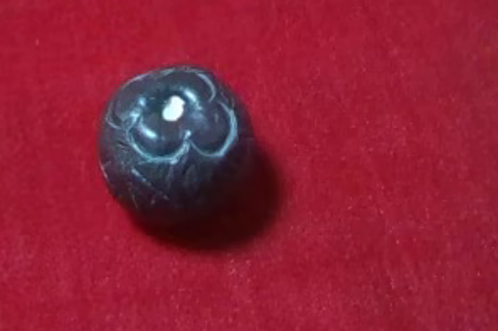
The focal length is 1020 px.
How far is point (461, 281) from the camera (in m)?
0.38
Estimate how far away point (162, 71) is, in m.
0.38
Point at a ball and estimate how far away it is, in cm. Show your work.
Position in the image: (177, 148)
Edges: (103, 165), (249, 122)
Apparent size = sqrt((249 - 103)^2 + (165 - 122)^2) = 152 px
Actual size ≈ 5.6 cm
Distance = focal length * actual size / apparent size = 1020 * 5.6 / 152 = 37.6 cm
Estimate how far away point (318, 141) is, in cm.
41.6
